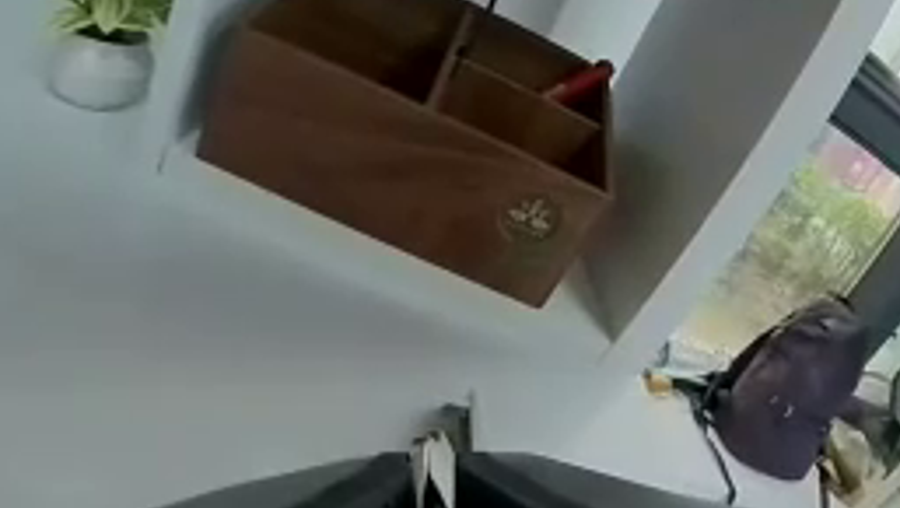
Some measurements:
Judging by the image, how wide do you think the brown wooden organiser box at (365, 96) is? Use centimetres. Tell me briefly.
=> The brown wooden organiser box at (365, 96) measures 18.8 centimetres across.
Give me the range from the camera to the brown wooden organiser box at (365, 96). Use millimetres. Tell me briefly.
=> In camera coordinates, the brown wooden organiser box at (365, 96) has a depth of 229 millimetres.
